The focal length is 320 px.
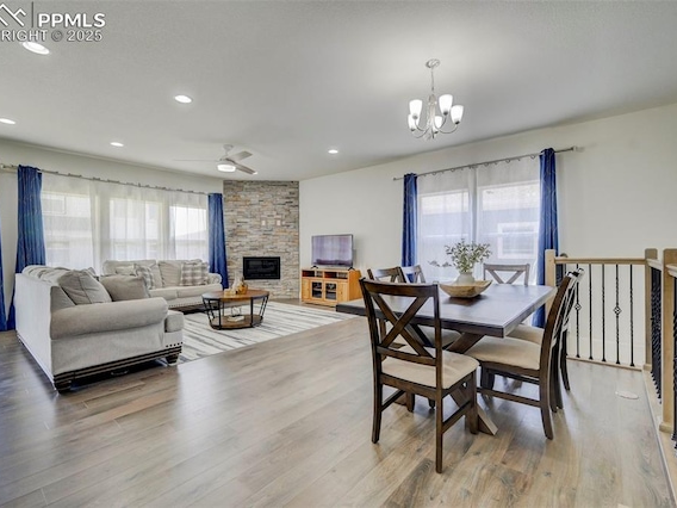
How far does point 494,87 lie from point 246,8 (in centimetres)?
226

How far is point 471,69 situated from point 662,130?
8.06ft

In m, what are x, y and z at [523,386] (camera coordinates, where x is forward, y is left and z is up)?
(2.59, -1.50, -1.07)

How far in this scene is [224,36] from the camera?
89.0 inches

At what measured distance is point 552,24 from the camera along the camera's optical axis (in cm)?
215

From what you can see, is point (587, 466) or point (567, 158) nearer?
point (587, 466)

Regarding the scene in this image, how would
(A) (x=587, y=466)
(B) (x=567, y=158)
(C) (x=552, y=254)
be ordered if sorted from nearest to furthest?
1. (A) (x=587, y=466)
2. (C) (x=552, y=254)
3. (B) (x=567, y=158)

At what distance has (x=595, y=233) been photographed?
380cm

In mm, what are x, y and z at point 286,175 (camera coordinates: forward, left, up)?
(6838, 1116, 1675)

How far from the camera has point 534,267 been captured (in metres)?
4.17

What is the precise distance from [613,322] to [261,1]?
469cm

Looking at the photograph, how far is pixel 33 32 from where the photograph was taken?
7.38ft

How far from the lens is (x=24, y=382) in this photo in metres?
2.71

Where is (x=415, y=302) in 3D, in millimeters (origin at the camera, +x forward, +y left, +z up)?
(1612, -386, -243)

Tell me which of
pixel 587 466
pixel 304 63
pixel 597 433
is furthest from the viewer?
pixel 304 63

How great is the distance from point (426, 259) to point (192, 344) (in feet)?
11.6

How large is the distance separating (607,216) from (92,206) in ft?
24.3

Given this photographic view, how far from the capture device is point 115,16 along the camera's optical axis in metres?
2.07

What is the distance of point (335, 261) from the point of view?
648 centimetres

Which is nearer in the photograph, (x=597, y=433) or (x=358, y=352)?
(x=597, y=433)

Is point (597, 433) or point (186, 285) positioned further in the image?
point (186, 285)

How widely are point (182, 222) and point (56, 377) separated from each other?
4.38m

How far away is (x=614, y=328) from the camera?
12.1 ft
